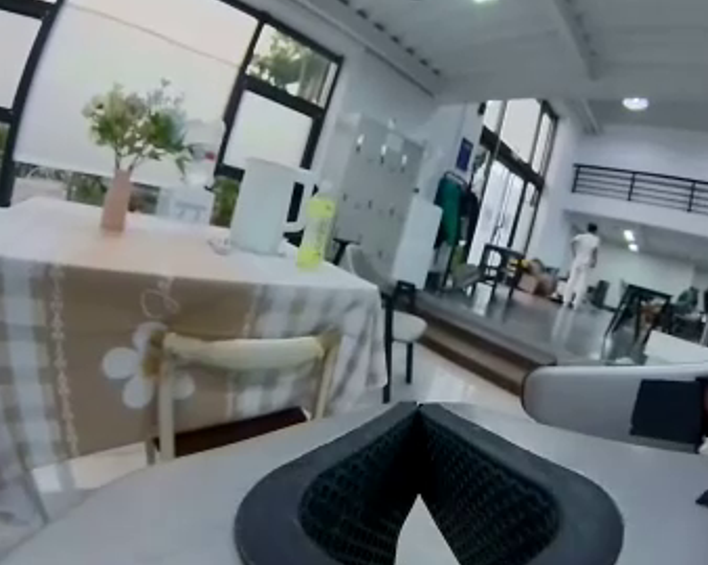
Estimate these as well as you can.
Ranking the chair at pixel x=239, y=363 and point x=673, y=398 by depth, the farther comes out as the chair at pixel x=239, y=363.
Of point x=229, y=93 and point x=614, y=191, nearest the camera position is point x=229, y=93.
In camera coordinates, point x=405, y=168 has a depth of 2.98 meters.
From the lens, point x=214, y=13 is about 2.18 meters away.
